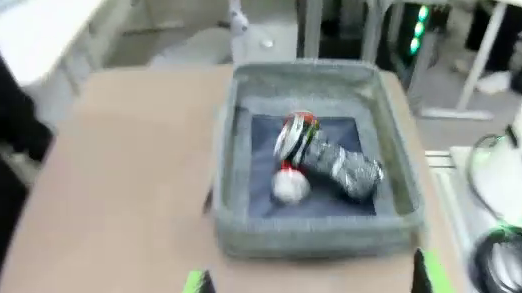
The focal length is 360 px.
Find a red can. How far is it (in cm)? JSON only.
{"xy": [289, 187], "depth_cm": 42.3}
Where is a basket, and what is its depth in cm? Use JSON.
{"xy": [317, 235], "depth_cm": 35.1}
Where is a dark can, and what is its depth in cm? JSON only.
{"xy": [346, 167], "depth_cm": 43.9}
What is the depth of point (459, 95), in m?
2.016
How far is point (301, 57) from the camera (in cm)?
176.1
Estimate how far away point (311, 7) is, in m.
1.442
